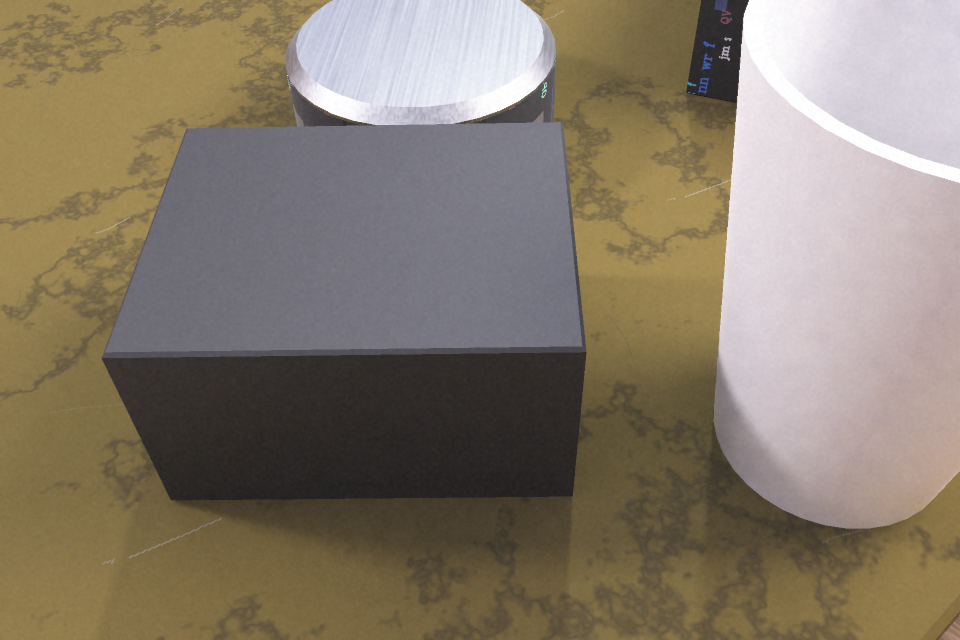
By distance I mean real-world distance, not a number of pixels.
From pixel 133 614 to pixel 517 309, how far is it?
105mm

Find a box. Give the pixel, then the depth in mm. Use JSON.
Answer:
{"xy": [358, 315], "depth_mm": 184}

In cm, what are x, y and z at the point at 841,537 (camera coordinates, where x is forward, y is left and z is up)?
(20.6, -8.0, -4.8)

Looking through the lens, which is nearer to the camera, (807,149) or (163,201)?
(807,149)

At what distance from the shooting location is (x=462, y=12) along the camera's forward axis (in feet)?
0.980

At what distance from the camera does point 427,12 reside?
29.9 cm

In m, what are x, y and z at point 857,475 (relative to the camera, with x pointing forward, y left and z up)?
(0.189, -0.077, -0.032)

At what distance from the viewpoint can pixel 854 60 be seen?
189 mm

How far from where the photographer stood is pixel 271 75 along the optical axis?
13.38 inches

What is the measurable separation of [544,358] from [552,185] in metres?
0.050

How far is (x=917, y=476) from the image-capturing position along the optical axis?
0.188 m

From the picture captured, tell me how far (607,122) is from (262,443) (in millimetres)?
175

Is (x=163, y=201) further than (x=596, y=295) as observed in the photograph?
No

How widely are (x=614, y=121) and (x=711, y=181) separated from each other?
43 millimetres

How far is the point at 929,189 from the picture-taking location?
13.0 centimetres

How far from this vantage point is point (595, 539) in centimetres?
20.7

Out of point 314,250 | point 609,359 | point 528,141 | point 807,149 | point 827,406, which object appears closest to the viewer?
point 807,149

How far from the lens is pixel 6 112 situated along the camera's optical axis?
0.327 m
